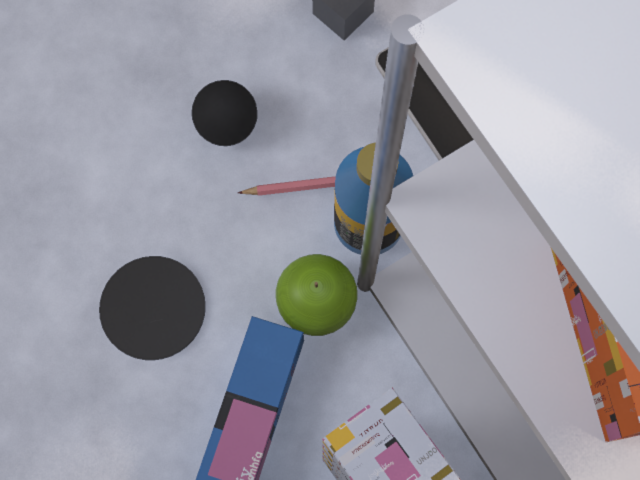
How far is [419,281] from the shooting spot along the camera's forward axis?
86.5 cm

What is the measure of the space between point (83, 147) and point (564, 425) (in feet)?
1.650

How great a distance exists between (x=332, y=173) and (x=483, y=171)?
26.8 centimetres

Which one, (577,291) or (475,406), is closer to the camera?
(577,291)

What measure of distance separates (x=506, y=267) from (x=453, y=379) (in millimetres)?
228

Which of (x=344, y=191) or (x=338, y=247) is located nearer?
(x=344, y=191)

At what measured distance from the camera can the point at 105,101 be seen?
92.5 centimetres

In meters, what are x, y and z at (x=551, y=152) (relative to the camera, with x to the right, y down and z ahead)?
(0.094, -0.035, 0.418)

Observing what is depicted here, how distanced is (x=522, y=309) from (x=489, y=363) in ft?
0.126

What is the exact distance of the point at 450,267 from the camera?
2.090 feet

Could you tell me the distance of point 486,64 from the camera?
0.429 metres

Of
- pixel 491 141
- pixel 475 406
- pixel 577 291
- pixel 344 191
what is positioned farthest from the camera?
pixel 475 406

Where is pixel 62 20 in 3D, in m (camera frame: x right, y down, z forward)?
(-0.236, -0.201, 0.947)

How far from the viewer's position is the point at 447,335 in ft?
2.798

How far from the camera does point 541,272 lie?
0.636 m

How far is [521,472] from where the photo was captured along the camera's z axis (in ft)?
2.699

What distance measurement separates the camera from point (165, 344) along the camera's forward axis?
33.89 inches
